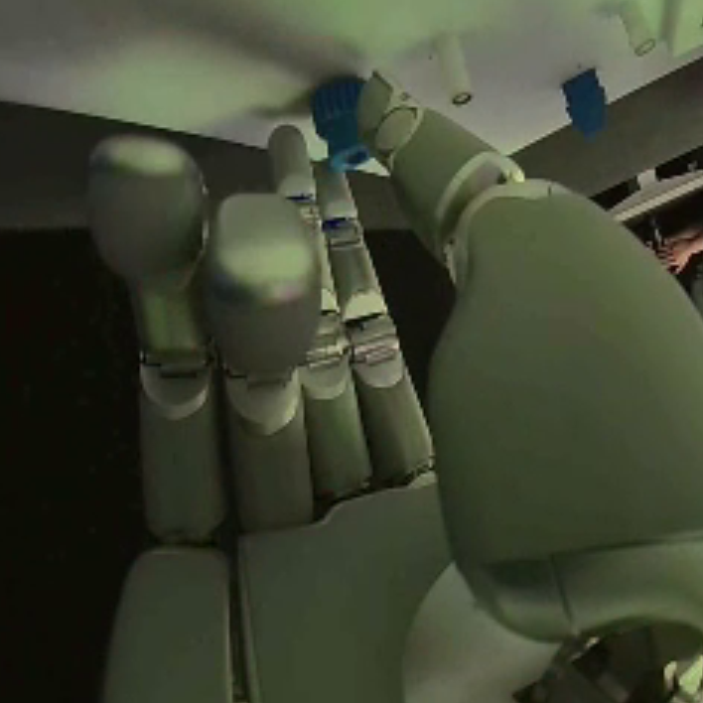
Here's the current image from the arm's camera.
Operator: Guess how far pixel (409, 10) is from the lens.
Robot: Around 0.094 meters
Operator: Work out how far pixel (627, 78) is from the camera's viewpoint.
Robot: Around 0.157 meters
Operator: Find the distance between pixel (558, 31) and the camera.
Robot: Around 0.113 meters
